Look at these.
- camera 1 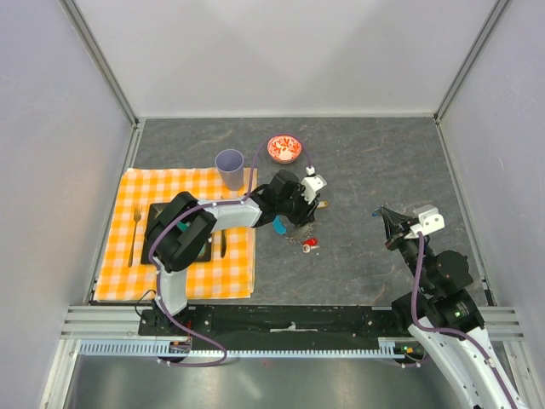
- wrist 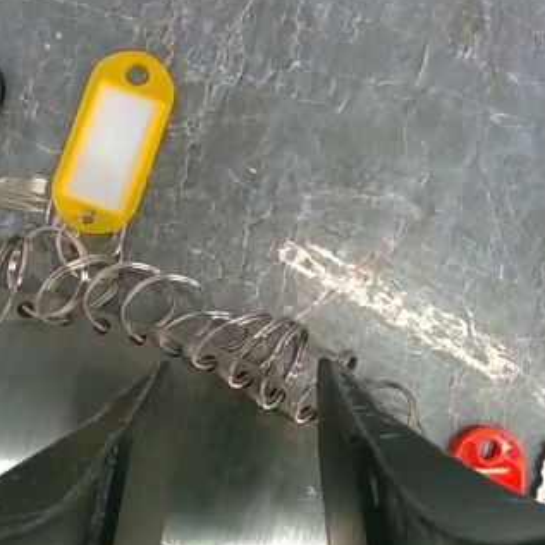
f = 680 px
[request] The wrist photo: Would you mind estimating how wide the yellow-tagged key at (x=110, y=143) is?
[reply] Something like 22 millimeters.
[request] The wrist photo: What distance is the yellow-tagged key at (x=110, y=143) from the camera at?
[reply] Estimated at 170 millimeters.
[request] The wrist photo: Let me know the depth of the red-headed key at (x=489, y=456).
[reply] About 183 millimeters from the camera.
